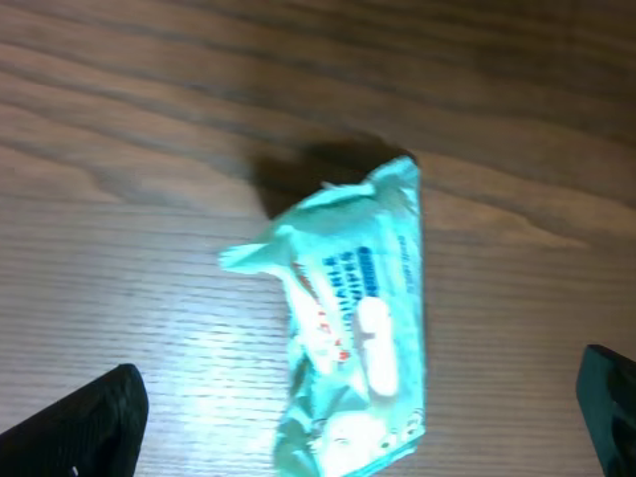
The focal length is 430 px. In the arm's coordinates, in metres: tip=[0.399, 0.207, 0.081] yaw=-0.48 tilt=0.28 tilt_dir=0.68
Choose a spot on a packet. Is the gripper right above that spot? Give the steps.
Packet: at (337, 247)
Spot straight below the gripper: (326, 282)
Offset right in the image ≈ 0.001 m
Offset up in the image ≈ 0.024 m
Image right, in the arm's axes = (cos(yaw), sin(yaw)) = (cos(-0.48), sin(-0.48)) = (0.887, -0.462)
Image up, in the arm's axes = (-sin(yaw), cos(yaw)) = (0.462, 0.887)
Move = offset right × image right + offset up × image up = 0.001 × (0.887, -0.462) + 0.024 × (0.462, 0.887) = (0.012, 0.021) m
New position = tip + move = (0.399, 0.207) + (0.012, 0.021) = (0.411, 0.228) m
Length of the move = √(0.012² + 0.021²) = 0.024 m
Lined up (within 0.02 m)? 0.024 ≥ 0.02, so no
